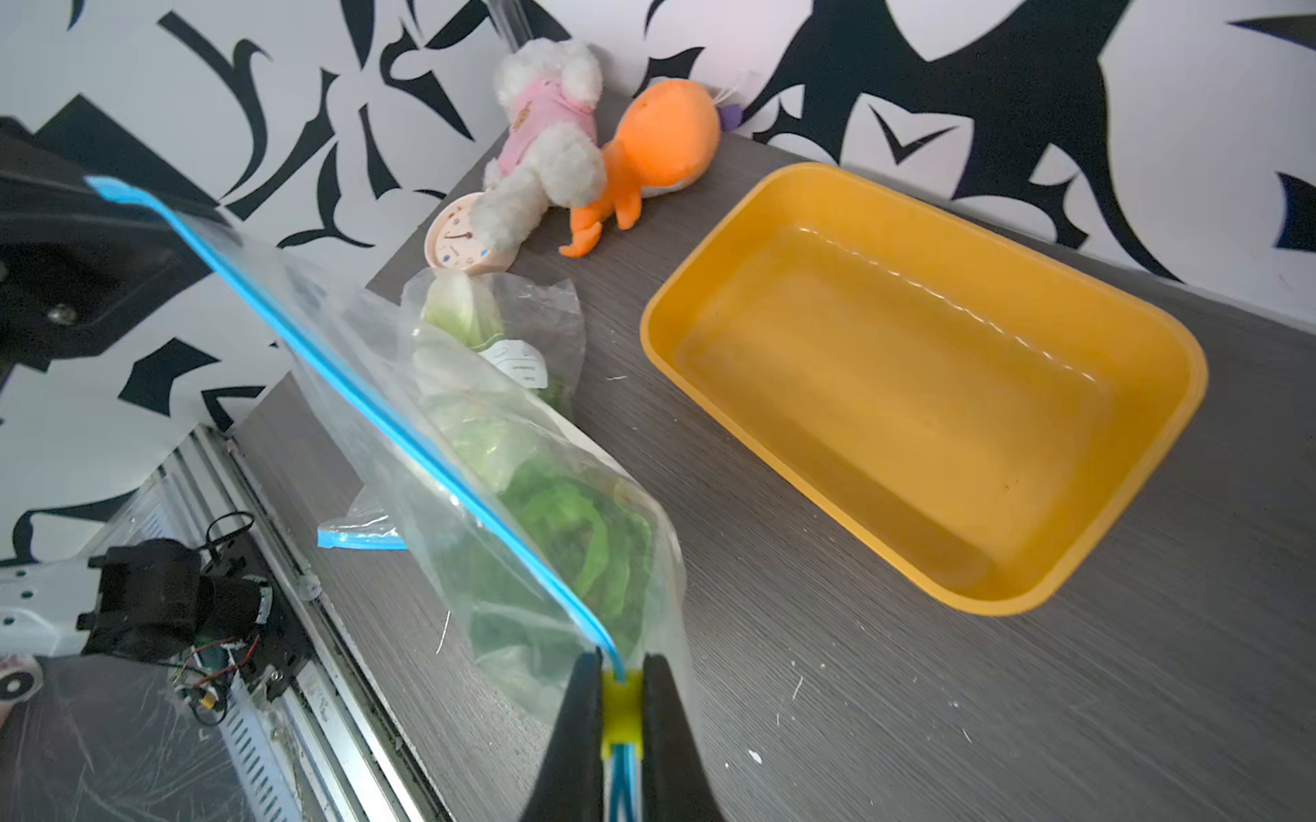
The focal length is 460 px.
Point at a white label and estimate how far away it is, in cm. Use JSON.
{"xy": [514, 355], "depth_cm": 43.0}
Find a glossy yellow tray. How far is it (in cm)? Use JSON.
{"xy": [970, 398], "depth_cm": 38.1}
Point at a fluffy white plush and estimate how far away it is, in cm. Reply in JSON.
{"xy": [559, 175], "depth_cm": 47.8}
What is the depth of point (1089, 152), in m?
0.37
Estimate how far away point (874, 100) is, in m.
0.45
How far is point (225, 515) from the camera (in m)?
0.55
